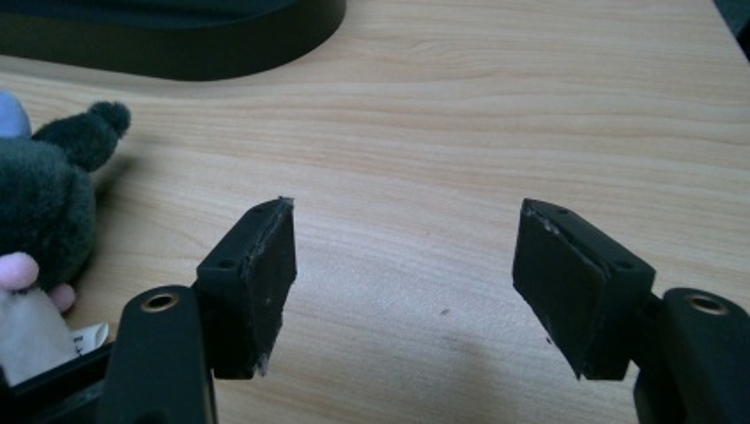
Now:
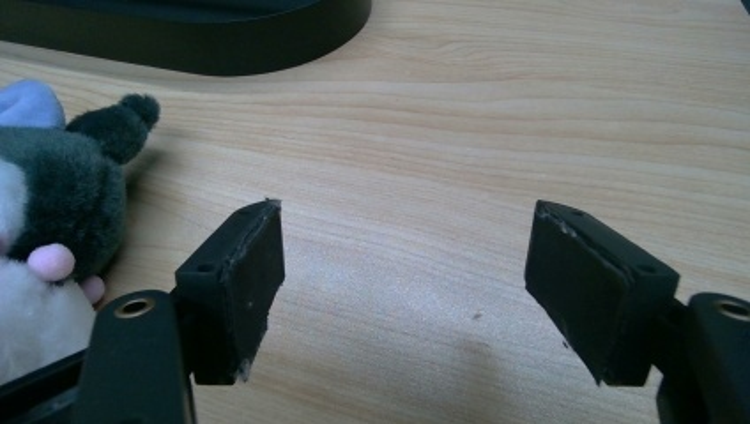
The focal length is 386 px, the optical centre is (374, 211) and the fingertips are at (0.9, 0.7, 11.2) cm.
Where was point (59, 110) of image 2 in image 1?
[23, 119]
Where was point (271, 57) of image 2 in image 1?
[247, 60]
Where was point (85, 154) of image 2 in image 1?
[49, 162]
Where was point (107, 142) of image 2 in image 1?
[73, 150]
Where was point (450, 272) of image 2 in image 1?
[419, 269]
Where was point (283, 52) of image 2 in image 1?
[257, 55]
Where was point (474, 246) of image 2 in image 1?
[444, 242]
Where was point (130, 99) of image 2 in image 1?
[99, 107]
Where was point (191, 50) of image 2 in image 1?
[164, 56]
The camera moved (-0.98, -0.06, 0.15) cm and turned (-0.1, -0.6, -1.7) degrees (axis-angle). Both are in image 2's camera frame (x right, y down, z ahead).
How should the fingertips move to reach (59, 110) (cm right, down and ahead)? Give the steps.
Match in image 1: (23, 119)
Lens distortion: small
With the camera's turn undone = (23, 119) rotated by (0.1, 0.6, 1.7) degrees = (33, 109)
Shift in x = 33 - 59 = -26 px
Pixels from centre = 33 - 374 = -341 px
Depth = (focal length · move right - pixels from centre · move ahead) / shift = (386 · (-0.98) - (-341) · 0.15) / (-26) = (-378.28 - (-51.15)) / (-26) = -327.13 / (-26) = 12.6 cm
Right of the camera = (x - centre x) · depth / focal length = (59 - 374) · 12.6 / 386 = -10.3 cm
Down from the camera = (y - centre y) · depth / focal length = (110 - 211) · 12.6 / 386 = -3.3 cm
From the fingertips = (right, down, depth) - fingertips = (-10.3, -3.3, 12.6) - (0.9, 0.7, 11.2) = (-11.2, -4.0, 1.4) cm
Between the fingers? no
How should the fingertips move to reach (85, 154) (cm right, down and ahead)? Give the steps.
Match in image 1: (49, 162)
Lens distortion: small
With the camera's turn undone = (49, 162) rotated by (0.1, 0.6, 1.7) degrees = (57, 152)
Shift in x = 57 - 85 = -28 px
Pixels from centre = 57 - 374 = -317 px
Depth = (focal length · move right - pixels from centre · move ahead) / shift = (386 · (-0.98) - (-317) · 0.15) / (-28) = (-378.28 - (-47.55)) / (-28) = -330.73 / (-28) = 11.8 cm
Right of the camera = (x - centre x) · depth / focal length = (85 - 374) · 11.8 / 386 = -8.8 cm
Down from the camera = (y - centre y) · depth / focal length = (154 - 211) · 11.8 / 386 = -1.7 cm
From the fingertips = (right, down, depth) - fingertips = (-8.8, -1.7, 11.8) - (0.9, 0.7, 11.2) = (-9.7, -2.4, 0.6) cm
Between the fingers? no
